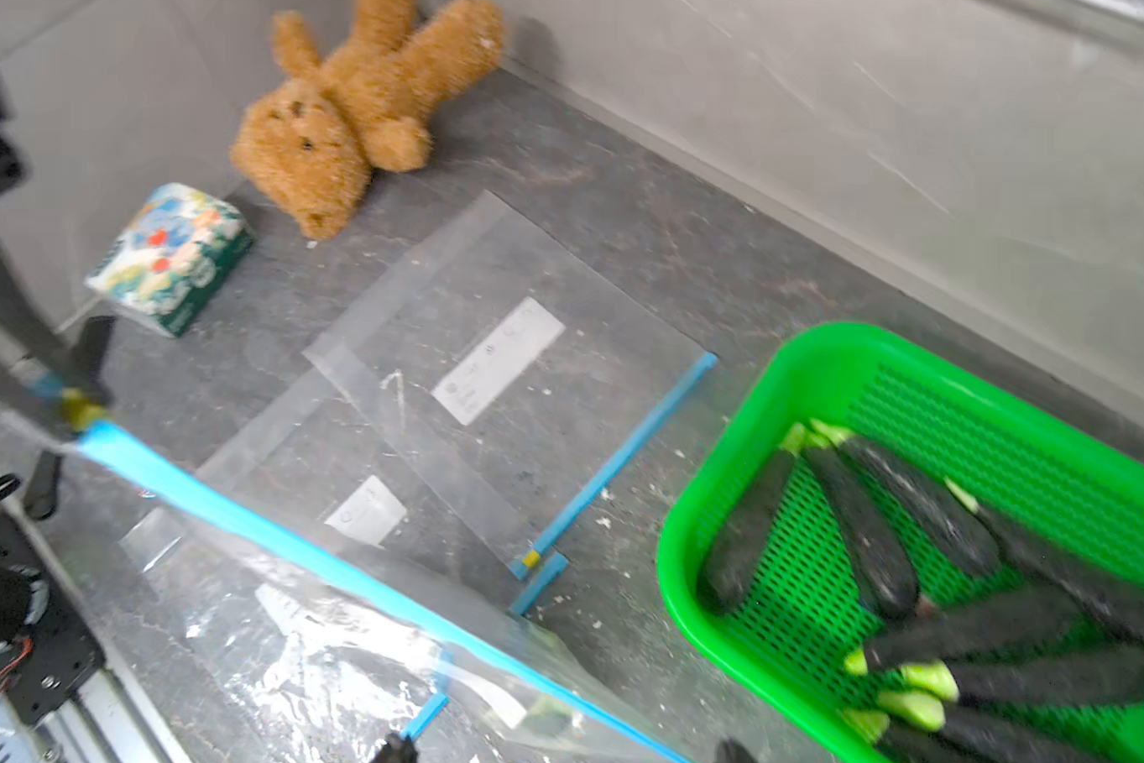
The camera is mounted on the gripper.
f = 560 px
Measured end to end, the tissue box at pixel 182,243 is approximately 14.2 cm.
